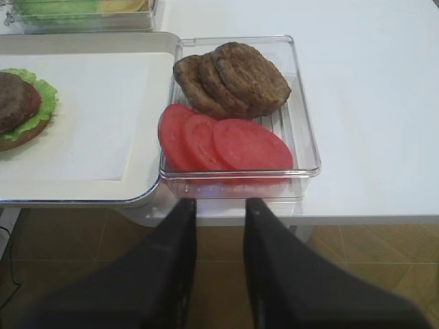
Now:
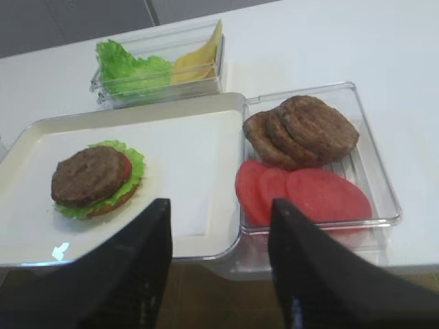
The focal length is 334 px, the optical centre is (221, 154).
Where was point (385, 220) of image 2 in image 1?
[304, 171]
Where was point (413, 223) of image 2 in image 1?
[329, 179]
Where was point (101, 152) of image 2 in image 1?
[3, 79]
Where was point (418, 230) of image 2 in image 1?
[332, 185]
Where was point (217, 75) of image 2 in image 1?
[151, 10]
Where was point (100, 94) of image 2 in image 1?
[8, 13]
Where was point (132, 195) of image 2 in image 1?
[40, 133]
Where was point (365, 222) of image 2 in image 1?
[285, 172]
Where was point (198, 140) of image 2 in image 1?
[124, 81]
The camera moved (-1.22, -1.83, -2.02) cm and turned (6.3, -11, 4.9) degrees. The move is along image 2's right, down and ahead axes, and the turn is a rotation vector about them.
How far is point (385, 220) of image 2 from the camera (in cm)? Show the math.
Same point in image 1: (304, 171)
Lens distortion: small
Without the rotation = (304, 171) rotated by (-6.3, 11, -4.9) degrees = (381, 200)
Disparity in y = 200 - 220 = -20 px
Pixels from centre = 200 - 154 = 46 px
Depth = (focal length * move down - pixels from centre * move ahead) / disparity = (334 * (-1.83) - 46 * (-2.02)) / (-20) = (-611.22 - (-92.92)) / (-20) = -518.3 / (-20) = 25.9 cm
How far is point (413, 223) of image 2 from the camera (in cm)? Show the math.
Same point in image 1: (329, 179)
Lens distortion: small
Without the rotation = (329, 179) rotated by (-6.3, 11, -4.9) degrees = (411, 207)
Disparity in y = 207 - 223 = -16 px
Pixels from centre = 207 - 154 = 53 px
Depth = (focal length * move down - pixels from centre * move ahead) / disparity = (334 * (-1.83) - 53 * (-2.02)) / (-16) = (-611.22 - (-107.06)) / (-16) = -504.16 / (-16) = 31.5 cm
